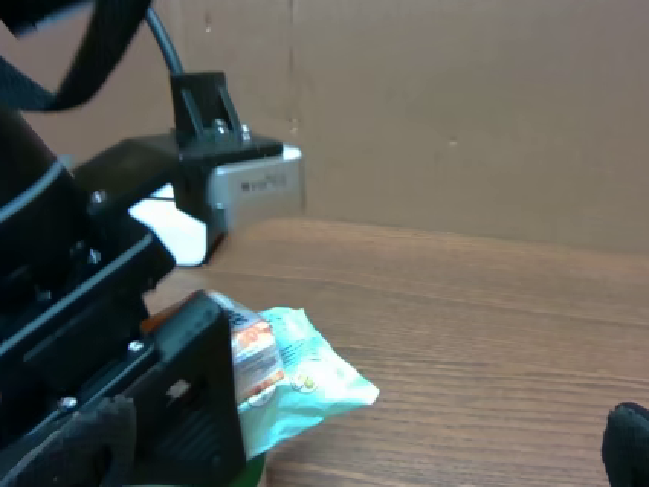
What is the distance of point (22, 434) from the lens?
139mm

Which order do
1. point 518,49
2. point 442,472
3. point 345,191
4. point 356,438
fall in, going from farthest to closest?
point 345,191 > point 518,49 > point 356,438 > point 442,472

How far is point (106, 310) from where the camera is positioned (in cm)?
14.4

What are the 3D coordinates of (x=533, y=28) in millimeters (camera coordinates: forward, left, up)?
(505, -222, 229)

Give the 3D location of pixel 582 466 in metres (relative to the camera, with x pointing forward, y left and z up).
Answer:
(0.301, -0.165, -0.143)

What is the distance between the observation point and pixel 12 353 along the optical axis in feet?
0.434

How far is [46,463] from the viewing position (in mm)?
75

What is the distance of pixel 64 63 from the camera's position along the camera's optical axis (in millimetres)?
645

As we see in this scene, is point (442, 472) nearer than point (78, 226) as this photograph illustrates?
No

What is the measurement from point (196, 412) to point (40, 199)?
80 millimetres

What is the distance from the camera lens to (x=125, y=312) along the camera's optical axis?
0.148m

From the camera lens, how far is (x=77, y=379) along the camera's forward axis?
14.2 cm

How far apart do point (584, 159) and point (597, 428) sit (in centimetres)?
33.4

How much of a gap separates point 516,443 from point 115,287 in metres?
0.281

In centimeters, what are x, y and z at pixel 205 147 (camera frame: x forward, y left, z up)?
(18.4, 4.3, 3.5)

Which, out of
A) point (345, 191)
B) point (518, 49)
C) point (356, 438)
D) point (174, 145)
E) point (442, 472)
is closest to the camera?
point (174, 145)

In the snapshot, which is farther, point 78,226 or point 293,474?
point 293,474

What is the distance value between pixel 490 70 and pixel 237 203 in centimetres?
44.7

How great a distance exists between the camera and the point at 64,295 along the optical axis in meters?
0.143

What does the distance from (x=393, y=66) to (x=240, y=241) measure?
265mm

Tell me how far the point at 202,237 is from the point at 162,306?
83mm

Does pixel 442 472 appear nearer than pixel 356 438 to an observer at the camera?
Yes

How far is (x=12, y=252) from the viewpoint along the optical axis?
14.3cm
